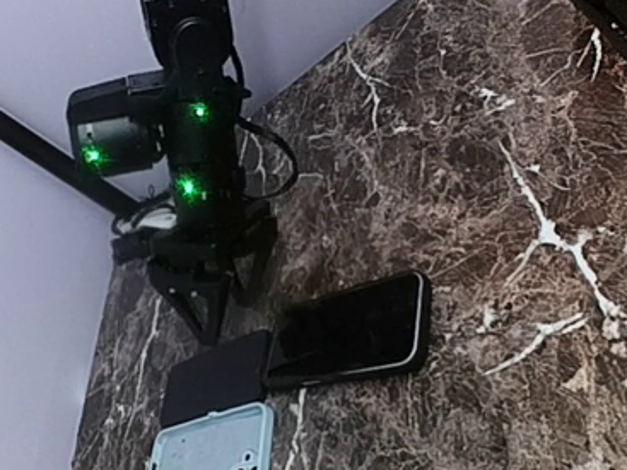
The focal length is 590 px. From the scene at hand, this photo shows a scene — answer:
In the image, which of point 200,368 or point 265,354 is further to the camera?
point 200,368

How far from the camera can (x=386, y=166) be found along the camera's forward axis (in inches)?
20.34

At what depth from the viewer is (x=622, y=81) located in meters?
0.37

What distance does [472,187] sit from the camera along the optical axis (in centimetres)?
43.2

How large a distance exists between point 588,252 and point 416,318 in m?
0.12

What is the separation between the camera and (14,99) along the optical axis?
0.82 metres

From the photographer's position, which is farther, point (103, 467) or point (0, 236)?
point (0, 236)

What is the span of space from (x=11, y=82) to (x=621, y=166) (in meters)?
0.83

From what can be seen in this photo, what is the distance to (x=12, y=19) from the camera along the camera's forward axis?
72.1cm

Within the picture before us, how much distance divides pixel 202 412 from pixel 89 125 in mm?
269

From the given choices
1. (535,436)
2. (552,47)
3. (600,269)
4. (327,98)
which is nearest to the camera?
(535,436)

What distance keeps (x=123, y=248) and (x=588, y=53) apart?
42.2 cm

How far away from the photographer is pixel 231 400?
484 mm

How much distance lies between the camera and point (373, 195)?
0.51m

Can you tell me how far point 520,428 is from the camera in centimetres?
30.7

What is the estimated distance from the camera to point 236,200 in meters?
0.46

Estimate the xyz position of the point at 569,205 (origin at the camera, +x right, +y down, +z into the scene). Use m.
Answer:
(0.168, -0.019, 0.360)

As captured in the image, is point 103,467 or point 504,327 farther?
point 103,467

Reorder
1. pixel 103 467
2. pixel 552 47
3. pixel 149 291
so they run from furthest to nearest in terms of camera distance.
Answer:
pixel 149 291, pixel 103 467, pixel 552 47

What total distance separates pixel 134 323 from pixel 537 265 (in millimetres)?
518

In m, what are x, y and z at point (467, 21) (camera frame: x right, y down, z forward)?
(0.156, -0.211, 0.546)

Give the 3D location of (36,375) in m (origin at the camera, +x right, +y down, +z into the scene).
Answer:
(-0.364, 0.187, 0.702)

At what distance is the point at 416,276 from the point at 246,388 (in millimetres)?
176
